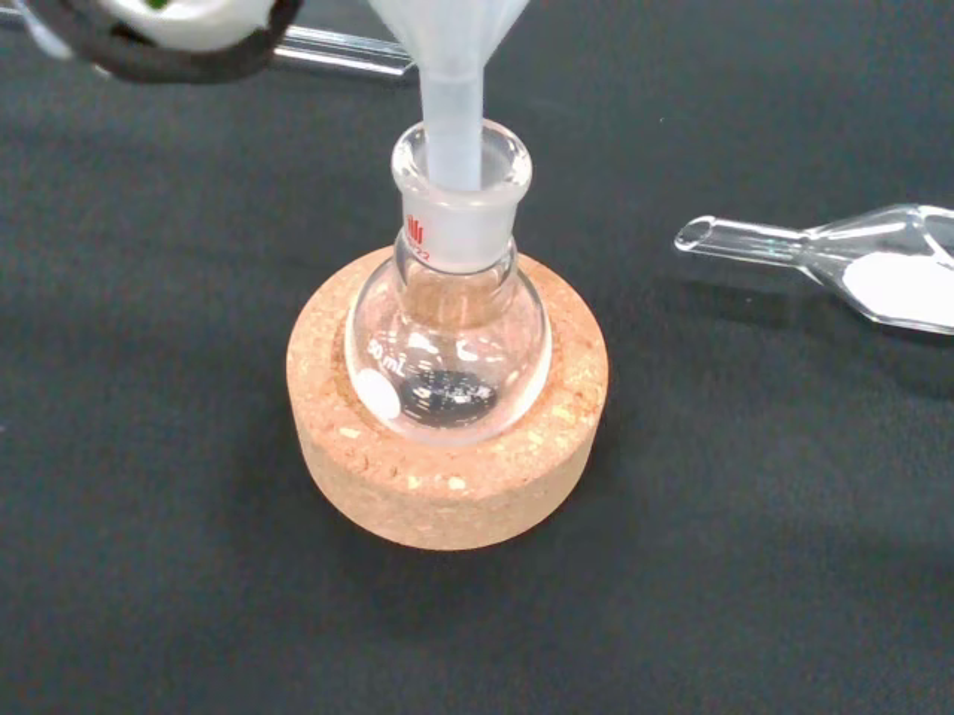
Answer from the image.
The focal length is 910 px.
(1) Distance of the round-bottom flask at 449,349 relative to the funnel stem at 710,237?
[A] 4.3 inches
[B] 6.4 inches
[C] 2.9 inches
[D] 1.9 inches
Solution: A
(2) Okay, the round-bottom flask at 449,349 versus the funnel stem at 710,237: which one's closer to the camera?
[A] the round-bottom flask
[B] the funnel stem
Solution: A
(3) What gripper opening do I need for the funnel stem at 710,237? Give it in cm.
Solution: 1.1 centimetres
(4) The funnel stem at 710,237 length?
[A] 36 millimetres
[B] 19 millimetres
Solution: A
